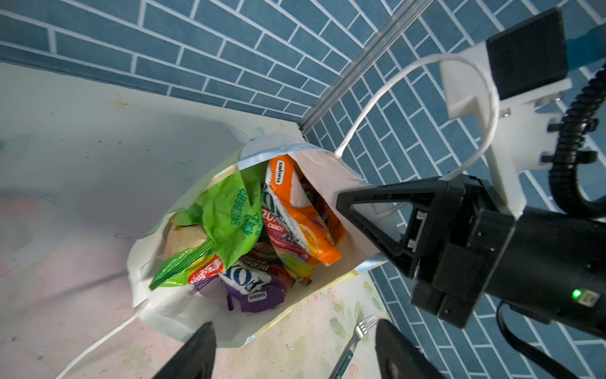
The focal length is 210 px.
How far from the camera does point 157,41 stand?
0.334m

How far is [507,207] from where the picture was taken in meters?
0.108

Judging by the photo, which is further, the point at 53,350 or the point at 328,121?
the point at 328,121

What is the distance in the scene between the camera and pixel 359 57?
0.572 metres

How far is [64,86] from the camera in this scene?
30.2 centimetres

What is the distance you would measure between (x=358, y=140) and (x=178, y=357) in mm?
649

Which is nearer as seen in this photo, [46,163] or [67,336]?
[67,336]

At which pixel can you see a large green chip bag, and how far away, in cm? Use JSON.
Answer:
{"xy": [229, 223], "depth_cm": 18.1}

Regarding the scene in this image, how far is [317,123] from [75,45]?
1.867ft

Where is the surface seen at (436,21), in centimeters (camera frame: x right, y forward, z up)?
(31.8, 47.6, 38.9)

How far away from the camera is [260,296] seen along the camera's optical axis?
0.216 metres

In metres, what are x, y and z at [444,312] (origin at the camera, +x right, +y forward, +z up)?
(0.083, 0.116, -0.054)

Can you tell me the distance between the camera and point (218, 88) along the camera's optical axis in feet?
1.501

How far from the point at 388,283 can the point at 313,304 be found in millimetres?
319

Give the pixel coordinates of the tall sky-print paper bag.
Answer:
[171,315]

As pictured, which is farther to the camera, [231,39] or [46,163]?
[231,39]

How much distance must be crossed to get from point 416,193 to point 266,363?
31.7 centimetres

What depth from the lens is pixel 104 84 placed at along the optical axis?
33.8 cm

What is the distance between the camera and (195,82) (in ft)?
1.385
